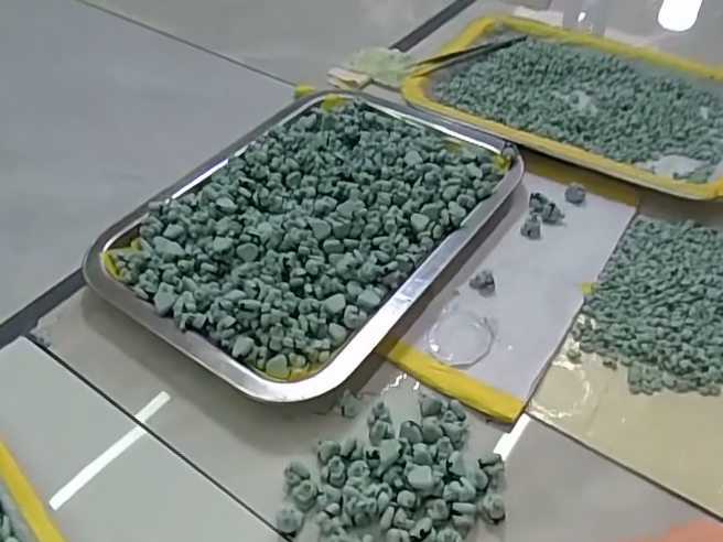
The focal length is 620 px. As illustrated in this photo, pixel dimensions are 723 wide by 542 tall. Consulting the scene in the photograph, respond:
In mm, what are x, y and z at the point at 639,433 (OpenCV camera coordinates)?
(142, 83, 318)

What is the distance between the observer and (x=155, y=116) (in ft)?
1.70

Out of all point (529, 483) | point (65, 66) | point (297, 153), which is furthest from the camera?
point (65, 66)

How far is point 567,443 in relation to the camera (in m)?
0.32

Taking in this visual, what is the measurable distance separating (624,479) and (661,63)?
0.41 meters

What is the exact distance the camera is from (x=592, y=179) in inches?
17.25

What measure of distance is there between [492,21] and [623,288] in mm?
361

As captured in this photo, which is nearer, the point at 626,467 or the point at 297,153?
the point at 626,467

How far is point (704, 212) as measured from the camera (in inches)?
16.72

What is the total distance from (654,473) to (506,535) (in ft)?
0.27

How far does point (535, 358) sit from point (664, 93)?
1.079ft

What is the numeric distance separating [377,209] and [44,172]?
27.5 centimetres

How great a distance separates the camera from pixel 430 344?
351mm

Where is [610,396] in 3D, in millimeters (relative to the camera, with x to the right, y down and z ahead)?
(132, 66, 330)

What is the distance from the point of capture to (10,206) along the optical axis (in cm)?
45.1

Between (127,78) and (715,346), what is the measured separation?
0.50 metres

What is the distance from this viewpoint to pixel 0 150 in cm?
49.0

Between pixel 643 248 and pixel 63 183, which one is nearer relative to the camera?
pixel 643 248

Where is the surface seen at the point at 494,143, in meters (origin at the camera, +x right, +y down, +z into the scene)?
(0.098, -0.094, 0.460)

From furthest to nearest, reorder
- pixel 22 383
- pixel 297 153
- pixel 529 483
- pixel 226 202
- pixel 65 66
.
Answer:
pixel 65 66, pixel 297 153, pixel 226 202, pixel 22 383, pixel 529 483

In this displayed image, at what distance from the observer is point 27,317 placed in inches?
14.84

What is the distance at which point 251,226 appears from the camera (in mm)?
384

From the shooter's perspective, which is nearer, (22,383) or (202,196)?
(22,383)
